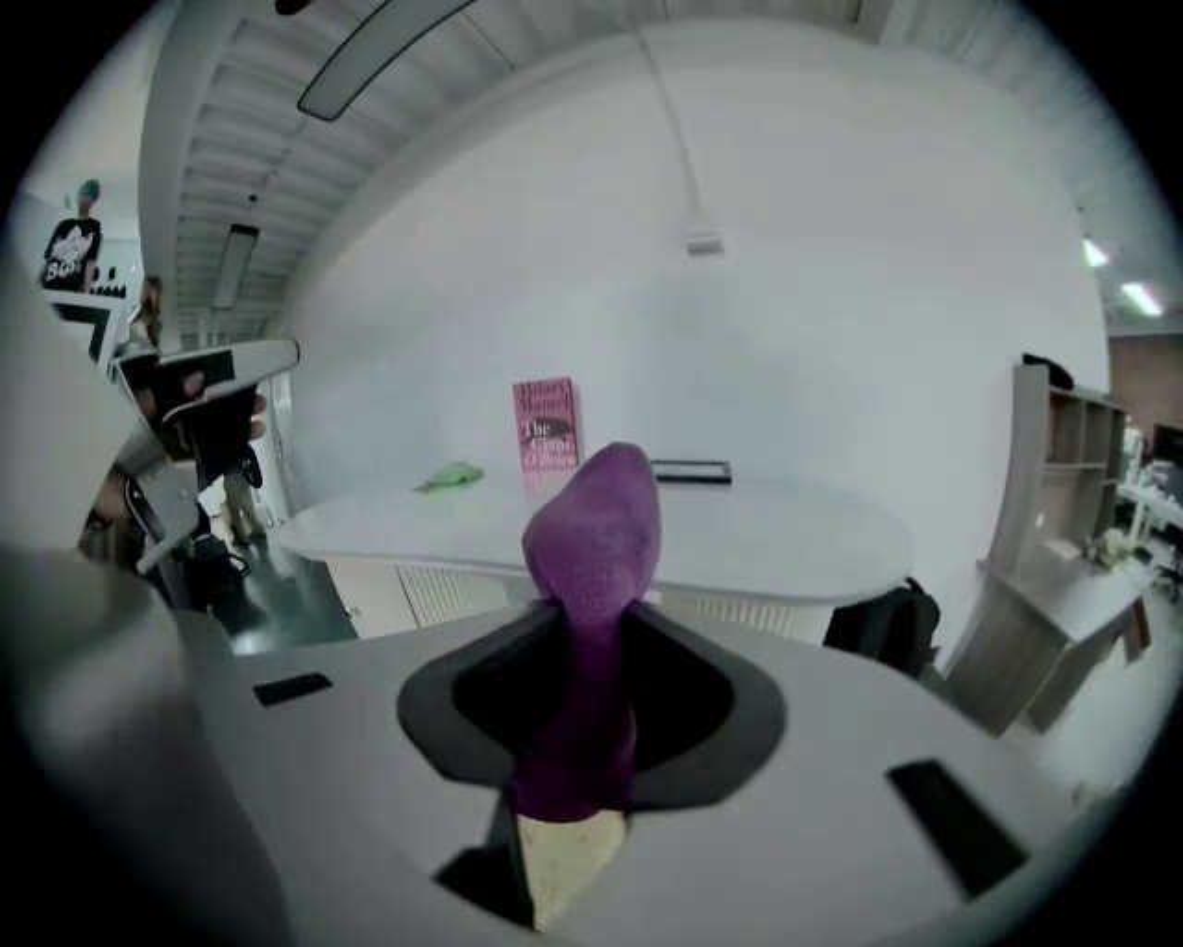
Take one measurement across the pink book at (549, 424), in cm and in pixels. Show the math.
Actual size ≈ 15.9 cm
Edge pixels: (518, 427), (575, 422)
Size in pixels = √((575 - 518)² + (427 - 422)²) = 57 px
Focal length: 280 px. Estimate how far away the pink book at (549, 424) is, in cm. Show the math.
Distance = focal length · actual size / size in pixels = 280 · 15.9 / 57 = 78.1 cm
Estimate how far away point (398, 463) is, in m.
1.116
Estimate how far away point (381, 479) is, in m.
1.198
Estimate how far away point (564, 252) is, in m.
0.688
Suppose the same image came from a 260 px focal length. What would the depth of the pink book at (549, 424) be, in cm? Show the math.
Distance = focal length · actual size / size in pixels = 260 · 15.9 / 57 = 72.5 cm
